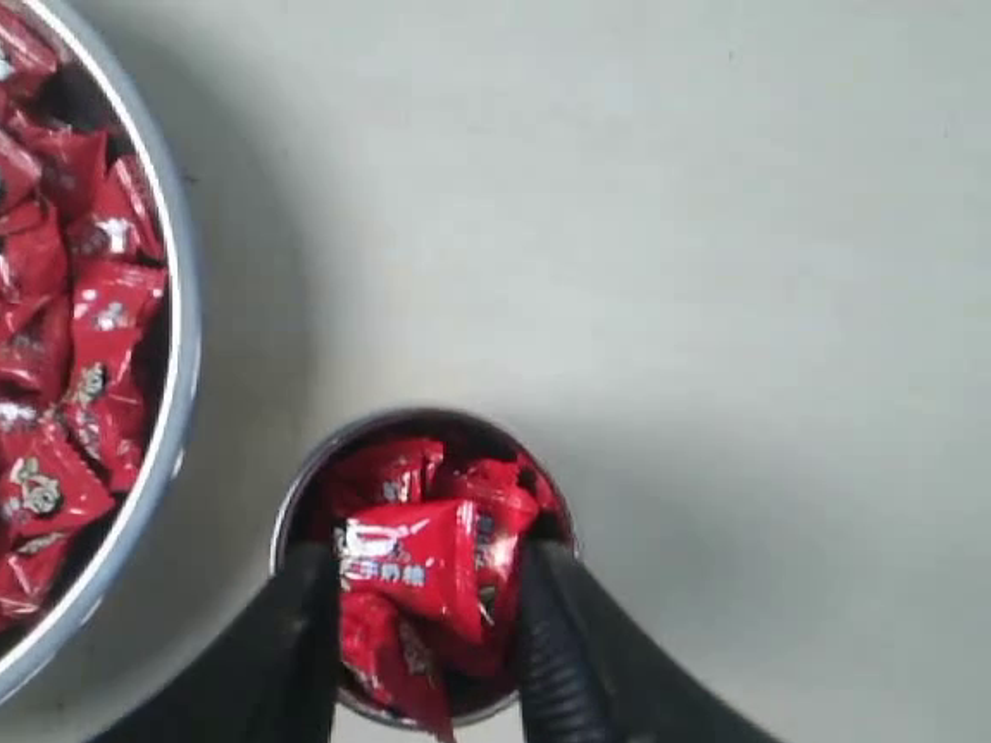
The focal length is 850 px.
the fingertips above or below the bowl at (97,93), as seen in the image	below
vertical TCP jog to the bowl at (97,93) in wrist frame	up by 6.3 centimetres
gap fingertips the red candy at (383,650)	5.8 centimetres
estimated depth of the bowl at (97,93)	23.0 centimetres
